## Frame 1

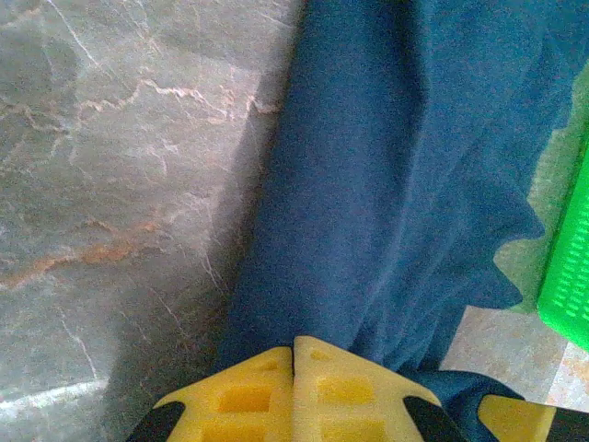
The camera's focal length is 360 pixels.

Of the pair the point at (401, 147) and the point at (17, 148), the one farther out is the point at (401, 147).
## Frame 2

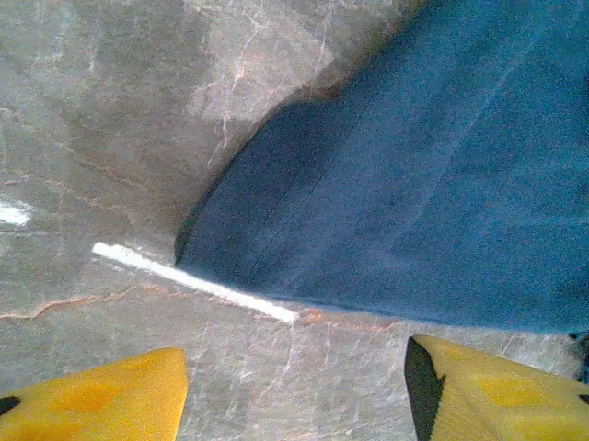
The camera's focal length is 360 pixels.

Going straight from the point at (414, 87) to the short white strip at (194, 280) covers 11cm.
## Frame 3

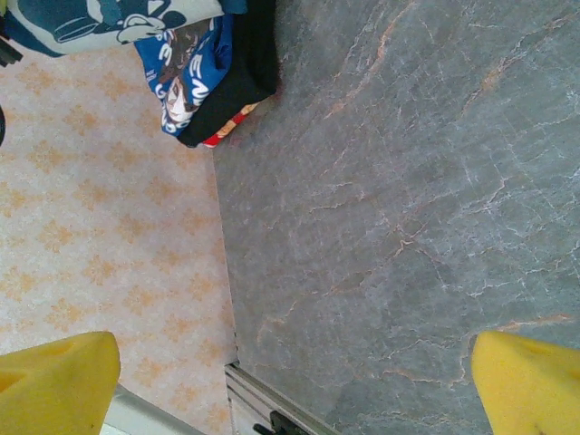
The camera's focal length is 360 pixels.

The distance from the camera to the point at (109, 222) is 67cm.
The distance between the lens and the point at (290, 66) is 45cm.
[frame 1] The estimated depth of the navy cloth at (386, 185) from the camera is 15cm.
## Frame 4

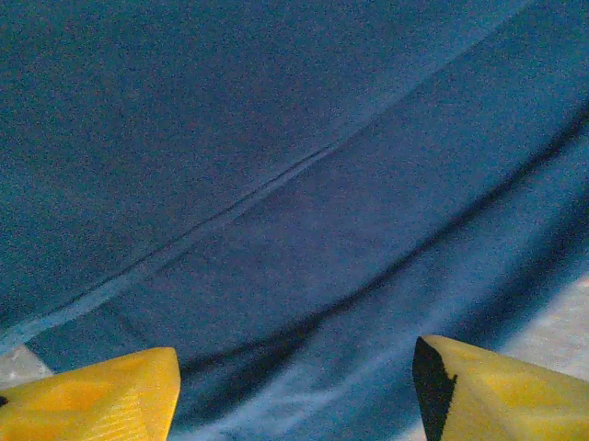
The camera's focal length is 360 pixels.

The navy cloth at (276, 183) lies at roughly 13cm from the camera.
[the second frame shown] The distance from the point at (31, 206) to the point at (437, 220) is 15cm.
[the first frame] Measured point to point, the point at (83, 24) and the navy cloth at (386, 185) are 11cm apart.
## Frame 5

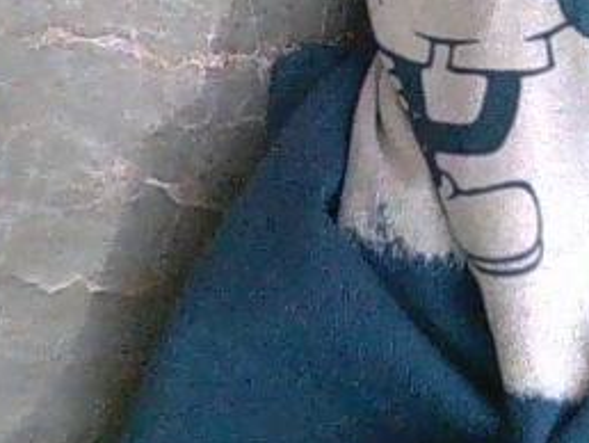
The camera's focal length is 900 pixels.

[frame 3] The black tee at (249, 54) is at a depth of 44cm.
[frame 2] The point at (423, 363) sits 8cm from the camera.
